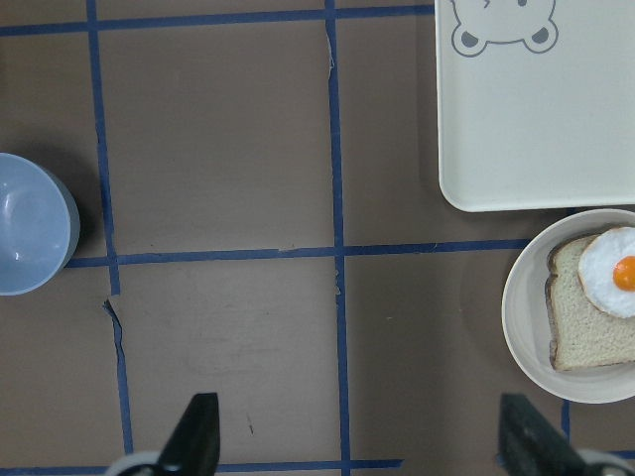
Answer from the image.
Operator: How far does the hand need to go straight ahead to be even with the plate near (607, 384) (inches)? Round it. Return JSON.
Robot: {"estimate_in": 12}
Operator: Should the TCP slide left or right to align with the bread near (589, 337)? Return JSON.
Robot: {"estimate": "right"}
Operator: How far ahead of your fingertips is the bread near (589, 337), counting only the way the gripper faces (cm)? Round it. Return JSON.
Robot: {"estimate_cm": 30}
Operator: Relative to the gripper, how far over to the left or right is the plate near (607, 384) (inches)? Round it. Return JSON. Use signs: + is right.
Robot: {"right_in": 11}
